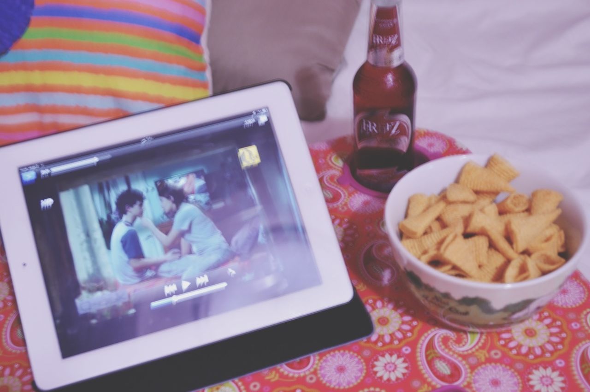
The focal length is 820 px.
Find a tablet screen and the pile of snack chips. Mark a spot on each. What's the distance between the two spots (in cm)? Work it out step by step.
Tablet screen: at (166, 231), depth ≈ 61.4 cm
Pile of snack chips: at (486, 226), depth ≈ 59.4 cm
Difference in the image plane ≈ 23.6 cm
Depth difference = 61.4 - 59.4 = 2.0 cm
Straight-line distance = sqrt(difference in the image plane^2 + depth difference^2) = sqrt(23.6^2 + 2.0^2) = 23.7 cm
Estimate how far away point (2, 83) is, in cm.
77.1
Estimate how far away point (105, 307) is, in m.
0.599
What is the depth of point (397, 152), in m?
0.731
